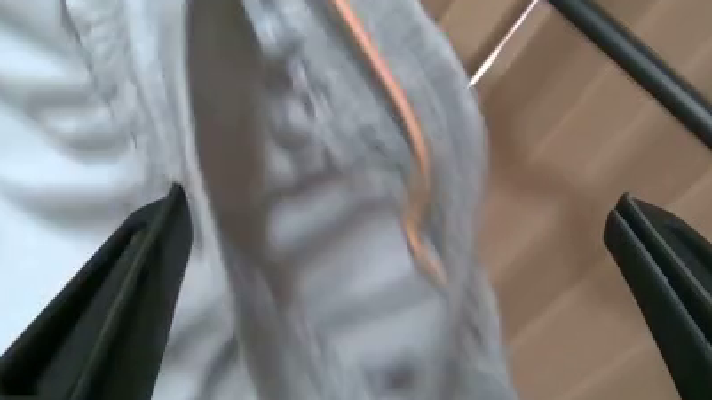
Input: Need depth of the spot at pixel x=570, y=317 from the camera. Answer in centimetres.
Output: 66.1 centimetres
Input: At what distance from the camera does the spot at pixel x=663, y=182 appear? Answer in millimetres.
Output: 562 millimetres
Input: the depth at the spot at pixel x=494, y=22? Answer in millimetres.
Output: 621 millimetres
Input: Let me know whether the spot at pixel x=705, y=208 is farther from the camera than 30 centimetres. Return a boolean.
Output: true
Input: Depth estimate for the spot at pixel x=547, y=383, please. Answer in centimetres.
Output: 71.8 centimetres
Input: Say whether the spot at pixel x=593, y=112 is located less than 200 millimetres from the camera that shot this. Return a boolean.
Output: false
